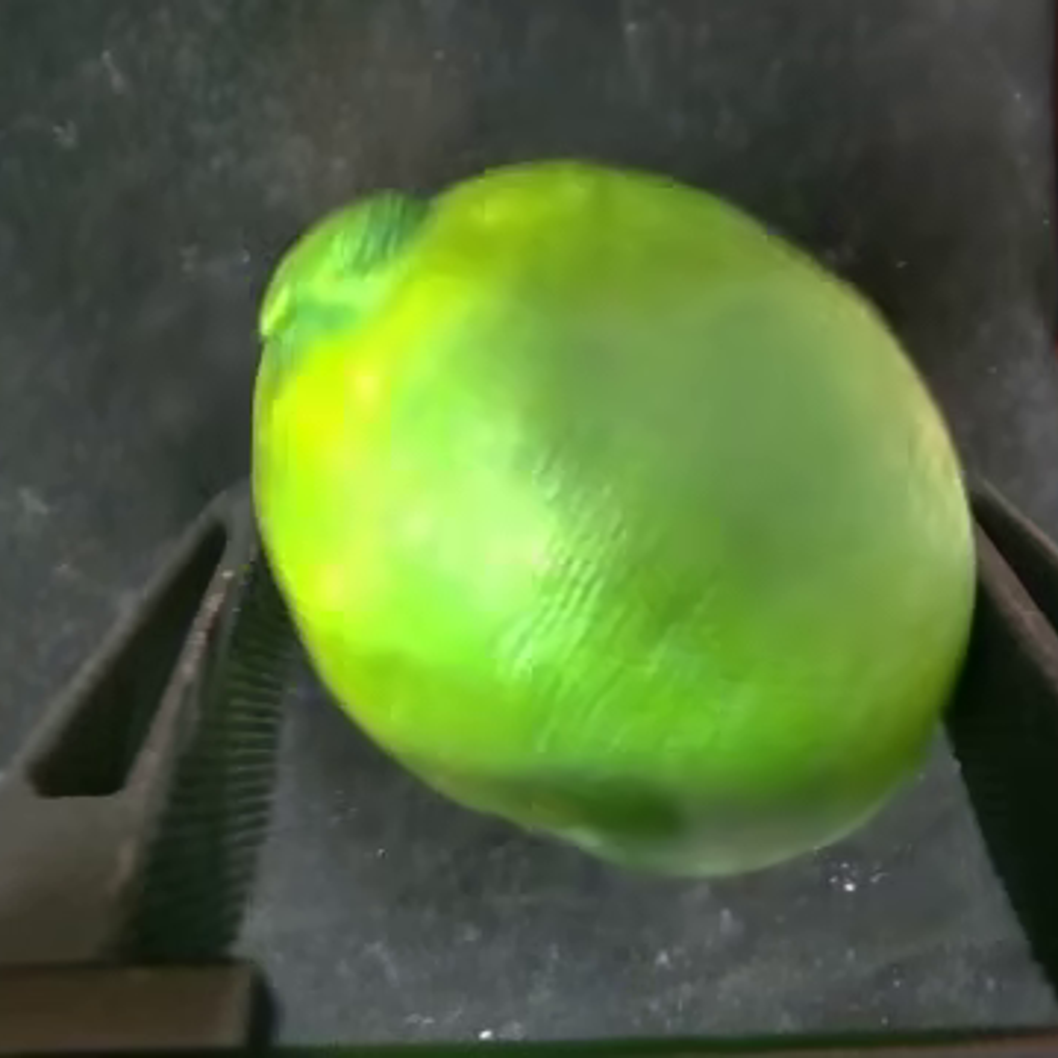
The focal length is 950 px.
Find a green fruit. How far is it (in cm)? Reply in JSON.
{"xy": [612, 512], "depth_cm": 6.9}
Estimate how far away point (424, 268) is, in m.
0.073
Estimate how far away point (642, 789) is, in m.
0.075
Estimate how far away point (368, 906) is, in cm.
14.6
